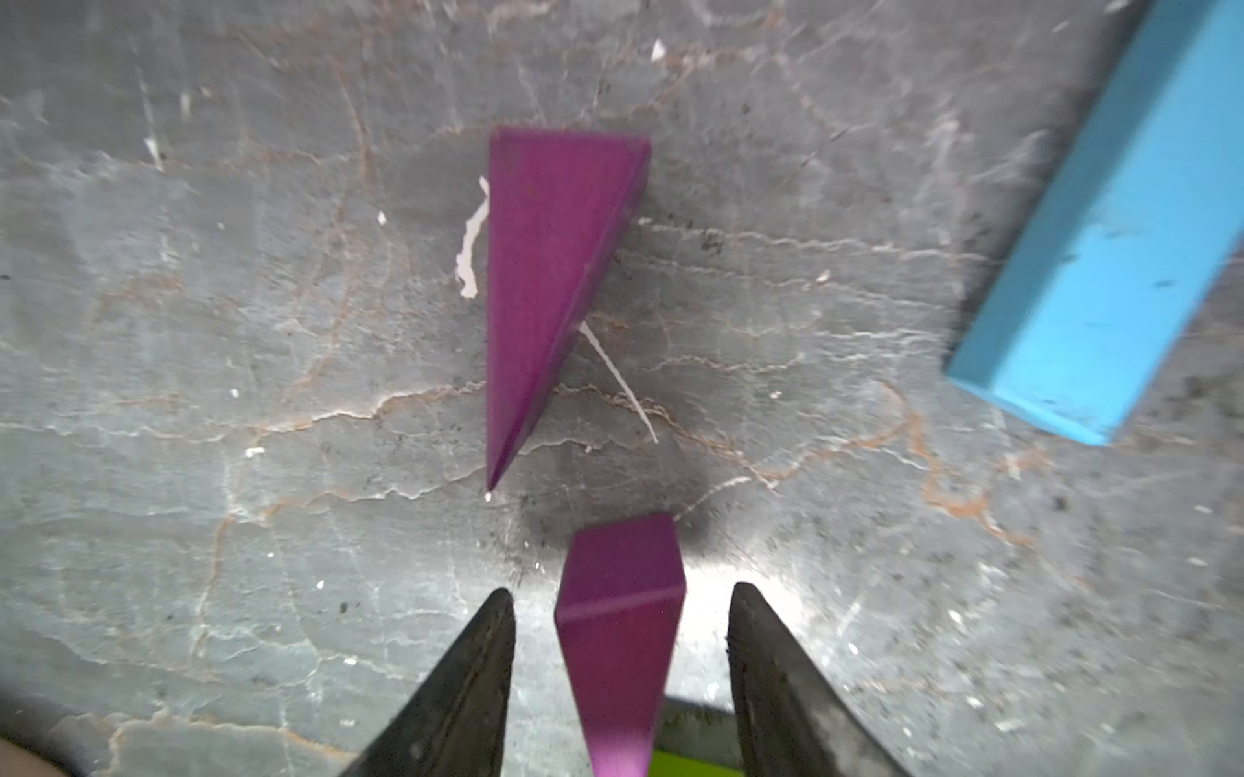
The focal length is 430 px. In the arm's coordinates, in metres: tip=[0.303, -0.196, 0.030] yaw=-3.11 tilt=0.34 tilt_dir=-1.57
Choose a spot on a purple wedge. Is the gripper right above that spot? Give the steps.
Purple wedge: at (620, 640)
Going straight down, the gripper lands at: (620, 616)
Gap right in the image: about 0.000 m
Gap up in the image: about 0.007 m (as if seen from straight overhead; perspective puts the point's pixel below the landing spot)
Image right, in the arm's axes = (cos(yaw), sin(yaw)) = (cos(-3.11), sin(-3.11)) = (-1.000, -0.032)
Image up, in the arm's axes = (-sin(yaw), cos(yaw)) = (0.032, -1.000)
Move = gap right * image right + gap up * image up = 0.000 * (-1.000, -0.032) + 0.007 * (0.032, -1.000) = (0.000, -0.007) m
New position = tip + move = (0.303, -0.196) + (0.000, -0.007) = (0.303, -0.203) m
Length of the move = sqrt(0.000^2 + (-0.007)^2) = 0.007 m
Lined up (within 0.02 m)? 0.007 < 0.02, so yes
